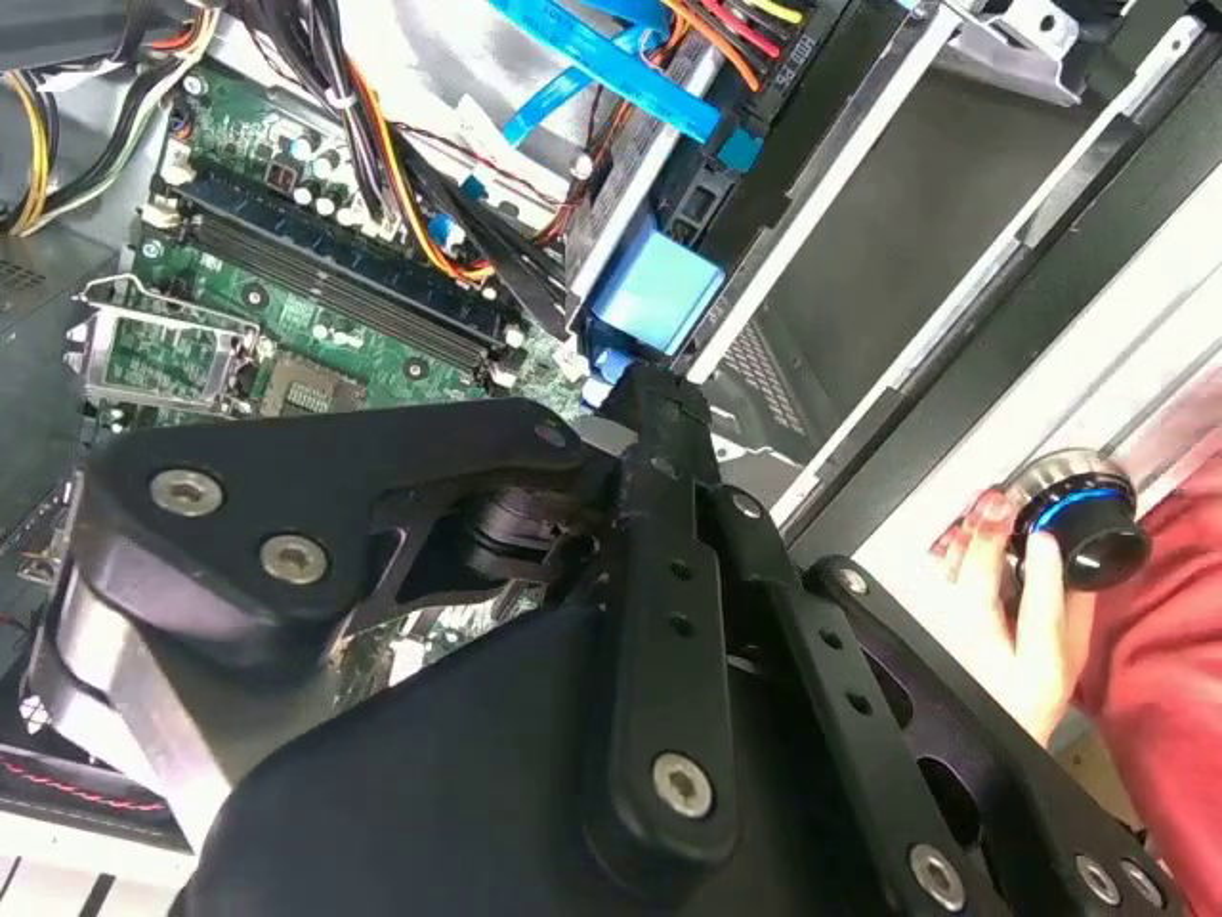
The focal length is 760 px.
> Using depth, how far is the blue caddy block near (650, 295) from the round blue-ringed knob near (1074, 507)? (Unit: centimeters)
32.3 centimeters
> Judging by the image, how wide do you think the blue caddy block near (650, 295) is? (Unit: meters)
0.027 meters
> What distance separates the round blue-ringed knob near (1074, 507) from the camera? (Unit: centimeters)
39.9 centimeters
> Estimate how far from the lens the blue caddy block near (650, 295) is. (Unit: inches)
7.5 inches
